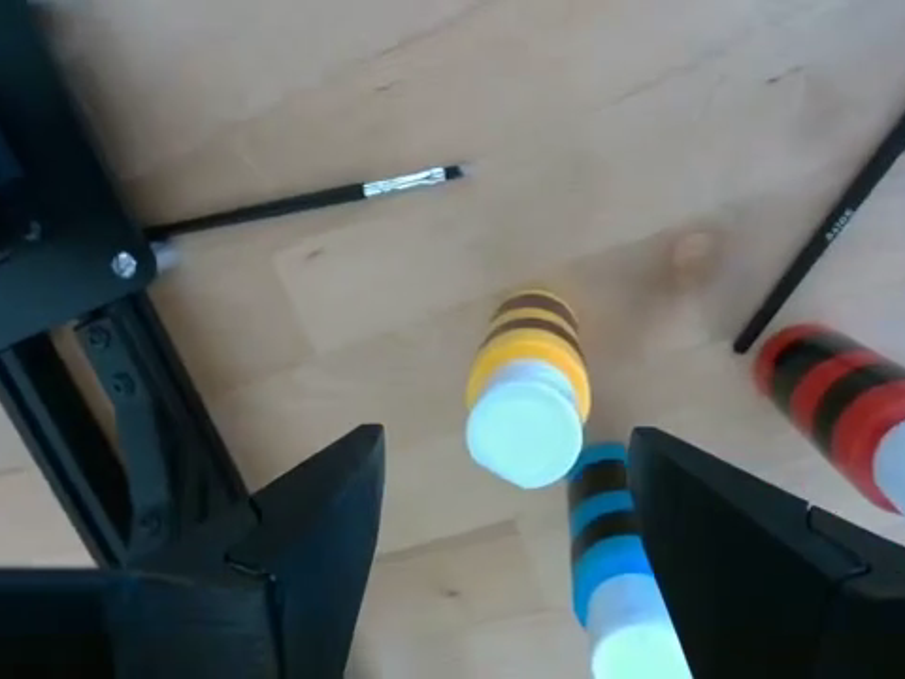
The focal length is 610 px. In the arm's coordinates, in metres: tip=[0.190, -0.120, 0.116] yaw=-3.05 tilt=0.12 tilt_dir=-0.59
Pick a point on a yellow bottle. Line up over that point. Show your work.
Yellow bottle: pixel (526, 387)
Spot straight below the gripper: (506, 388)
Gap right in the image: about 0.004 m
Gap up in the image: about 0.001 m
Image right, in the arm's axes = (cos(yaw), sin(yaw)) = (cos(-3.05), sin(-3.05)) = (-0.996, -0.091)
Image up, in the arm's axes = (-sin(yaw), cos(yaw)) = (0.091, -0.996)
Move = gap right * image right + gap up * image up = 0.004 * (-0.996, -0.091) + 0.001 * (0.091, -0.996) = (-0.004, -0.001) m
Goal = tip + move = (0.190, -0.120) + (-0.004, -0.001) = (0.186, -0.121) m
Length of the move = sqrt((-0.004)^2 + (-0.001)^2) = 0.004 m
Lined up already (within 0.02 m)? 0.004 < 0.02, so yes
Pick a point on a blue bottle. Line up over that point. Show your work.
Blue bottle: pixel (609, 547)
Spot straight below the gripper: (506, 388)
Gap right in the image: about 0.032 m
Gap up in the image: about -0.059 m
Image right, in the arm's axes = (cos(yaw), sin(yaw)) = (cos(-3.05), sin(-3.05)) = (-0.996, -0.091)
Image up, in the arm's axes = (-sin(yaw), cos(yaw)) = (0.091, -0.996)
Move = gap right * image right + gap up * image up = 0.032 * (-0.996, -0.091) + (-0.059) * (0.091, -0.996) = (-0.037, 0.056) m
Goal = tip + move = (0.190, -0.120) + (-0.037, 0.056) = (0.153, -0.064) m
Length of the move = sqrt((-0.037)^2 + 0.056^2) = 0.067 m
Lined up already (within 0.02 m)? 0.067 >= 0.02, so no
